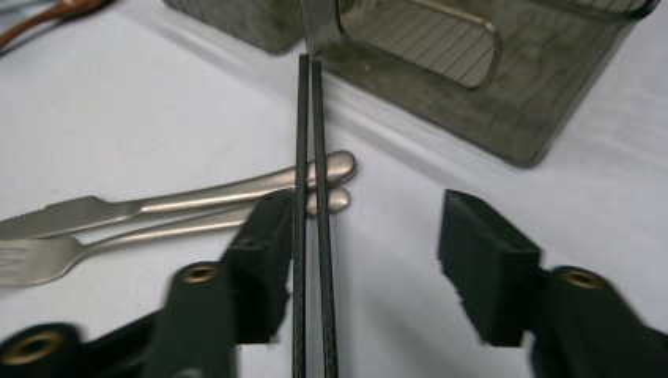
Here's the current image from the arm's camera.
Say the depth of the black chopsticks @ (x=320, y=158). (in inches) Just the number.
6.8
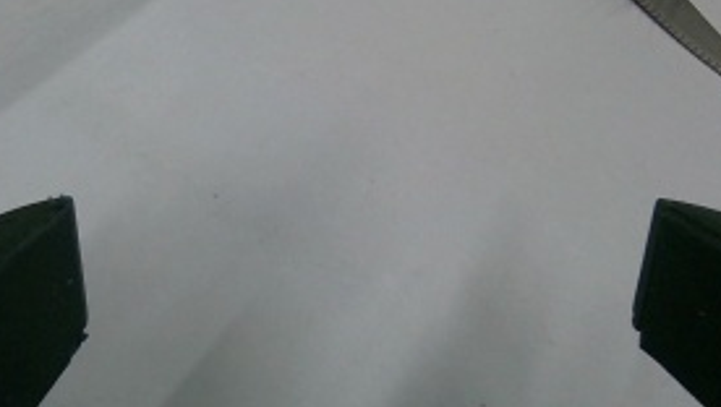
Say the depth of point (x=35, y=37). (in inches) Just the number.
6.5
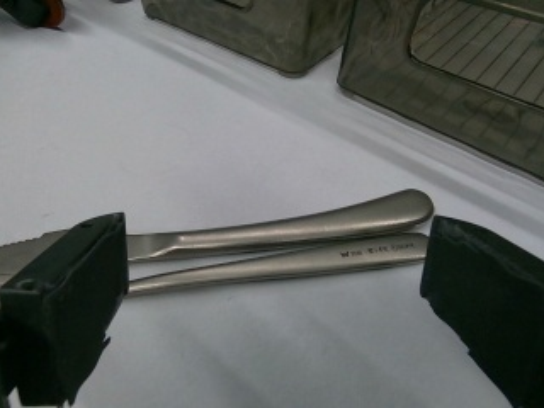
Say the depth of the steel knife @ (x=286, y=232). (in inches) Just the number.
5.9
